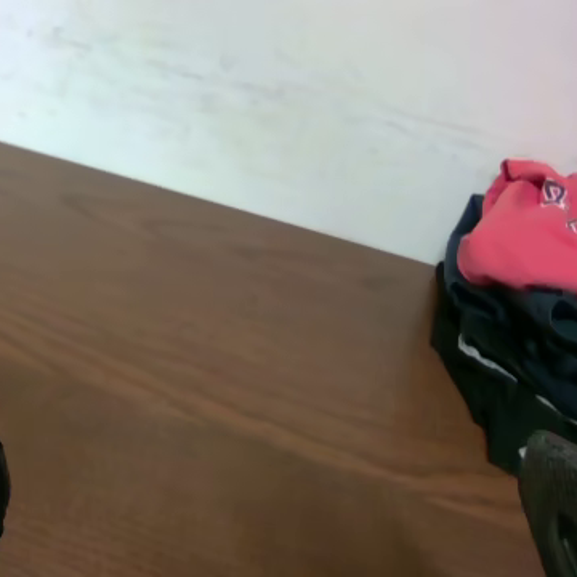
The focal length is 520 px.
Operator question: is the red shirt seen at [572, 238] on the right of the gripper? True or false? true
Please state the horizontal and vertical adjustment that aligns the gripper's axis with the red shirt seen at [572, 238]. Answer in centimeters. 23 right, 6 down
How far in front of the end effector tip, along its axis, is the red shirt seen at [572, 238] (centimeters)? 29
